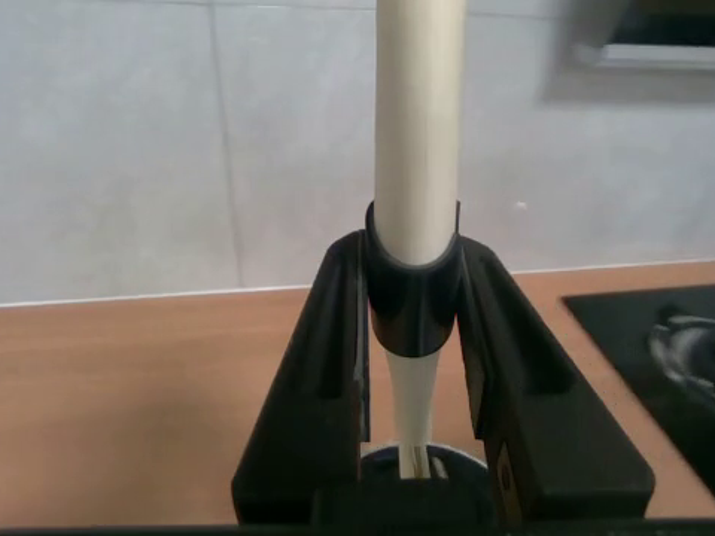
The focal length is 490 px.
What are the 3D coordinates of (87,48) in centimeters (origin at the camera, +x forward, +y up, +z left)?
(55.2, 24.5, 30.1)

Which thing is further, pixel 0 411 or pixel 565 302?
pixel 565 302

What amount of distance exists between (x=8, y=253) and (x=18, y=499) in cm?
37.6

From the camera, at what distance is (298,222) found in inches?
29.19

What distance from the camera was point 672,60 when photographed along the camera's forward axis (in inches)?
21.74

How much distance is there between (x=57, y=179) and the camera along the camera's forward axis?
63.9 cm

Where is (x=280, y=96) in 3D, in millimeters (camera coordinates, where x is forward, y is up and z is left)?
(617, 216, 95)

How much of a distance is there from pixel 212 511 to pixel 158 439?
0.345 feet

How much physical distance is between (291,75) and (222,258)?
0.30 metres

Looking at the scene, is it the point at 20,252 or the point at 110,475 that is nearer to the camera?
the point at 110,475

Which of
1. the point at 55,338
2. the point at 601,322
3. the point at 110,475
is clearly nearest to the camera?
the point at 110,475

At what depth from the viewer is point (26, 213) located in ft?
2.17

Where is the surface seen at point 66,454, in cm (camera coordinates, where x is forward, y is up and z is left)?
(50.0, -19.1, 29.7)

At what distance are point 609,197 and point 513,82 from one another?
0.30 metres

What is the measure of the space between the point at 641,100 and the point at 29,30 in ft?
2.58

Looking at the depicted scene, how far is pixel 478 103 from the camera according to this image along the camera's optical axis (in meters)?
0.66

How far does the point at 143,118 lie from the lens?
60.9cm

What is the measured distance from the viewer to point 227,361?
620 mm

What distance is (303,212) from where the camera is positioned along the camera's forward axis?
73.1cm

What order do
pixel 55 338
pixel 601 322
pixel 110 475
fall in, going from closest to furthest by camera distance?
pixel 110 475, pixel 55 338, pixel 601 322

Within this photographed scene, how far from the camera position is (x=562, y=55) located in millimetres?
637

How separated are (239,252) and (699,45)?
66.3 centimetres
